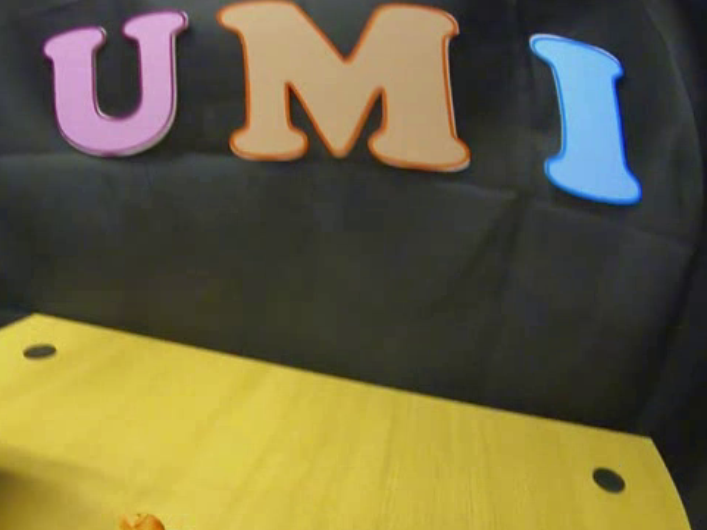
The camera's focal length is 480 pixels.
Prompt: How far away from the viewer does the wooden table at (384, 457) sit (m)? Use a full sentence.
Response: Relative to the camera, the wooden table at (384, 457) sits at a depth of 0.505 m.

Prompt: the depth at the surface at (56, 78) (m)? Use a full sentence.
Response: The distance from the camera to the surface at (56, 78) is 0.682 m.

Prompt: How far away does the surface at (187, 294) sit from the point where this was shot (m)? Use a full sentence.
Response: The surface at (187, 294) is at a depth of 0.758 m.

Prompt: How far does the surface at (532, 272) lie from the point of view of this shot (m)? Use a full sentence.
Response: From the viewpoint of this photo, the surface at (532, 272) is 0.694 m away.

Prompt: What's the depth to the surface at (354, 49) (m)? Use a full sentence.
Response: Seen from the camera, the surface at (354, 49) lies at a depth of 0.668 m.

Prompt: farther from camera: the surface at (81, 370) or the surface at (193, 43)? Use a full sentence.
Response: Checking the surface at (81, 370) against the surface at (193, 43), the farther from the camera turns out to be the surface at (193, 43).

